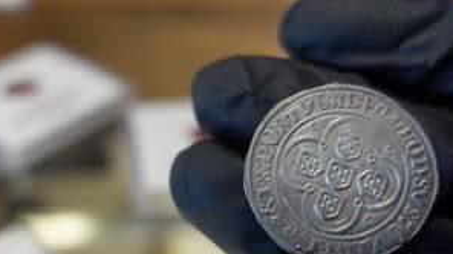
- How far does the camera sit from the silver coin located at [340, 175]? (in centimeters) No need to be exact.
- Roughly 16 cm.
